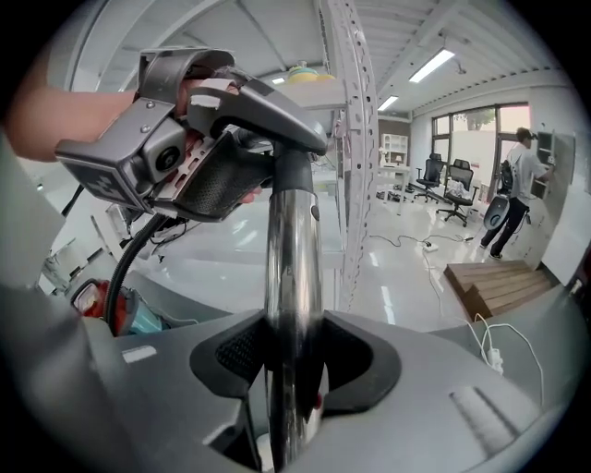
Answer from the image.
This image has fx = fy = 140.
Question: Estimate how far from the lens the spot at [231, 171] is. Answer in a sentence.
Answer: I'd estimate 107 millimetres.

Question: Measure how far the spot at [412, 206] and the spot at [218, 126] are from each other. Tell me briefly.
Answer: 3446 millimetres

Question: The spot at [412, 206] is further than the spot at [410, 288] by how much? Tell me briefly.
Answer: 1466 millimetres.

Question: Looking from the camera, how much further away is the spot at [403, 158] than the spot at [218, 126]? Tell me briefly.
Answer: Roughly 3864 millimetres.

